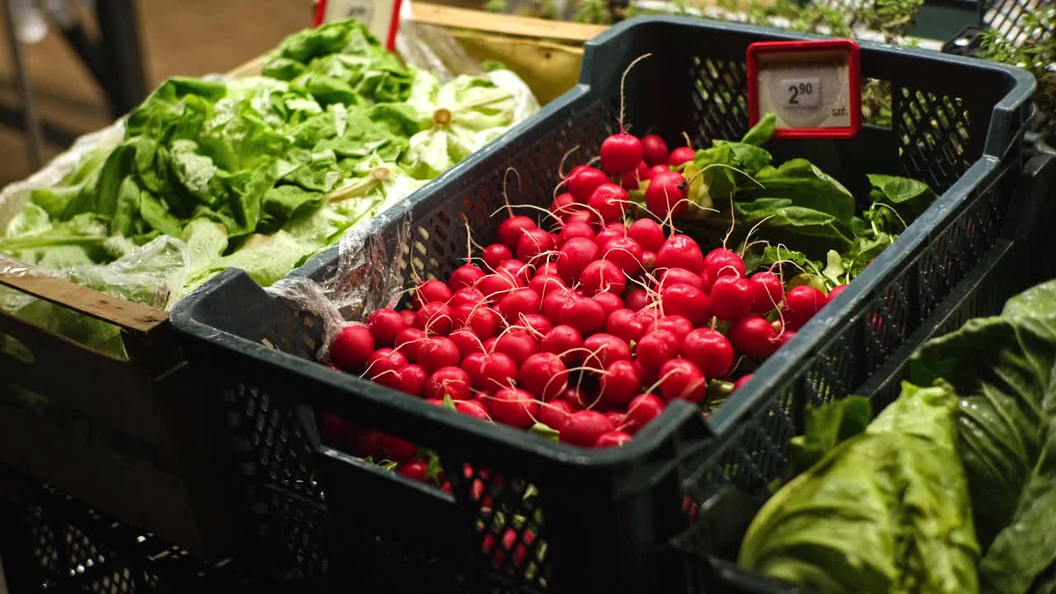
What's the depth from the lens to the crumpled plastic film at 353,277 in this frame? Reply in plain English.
The crumpled plastic film at 353,277 sits about 1.26 metres away.
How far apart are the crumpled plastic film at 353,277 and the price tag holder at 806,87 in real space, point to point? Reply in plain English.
Close to 0.43 metres.
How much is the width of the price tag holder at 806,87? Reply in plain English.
0.10 metres wide.
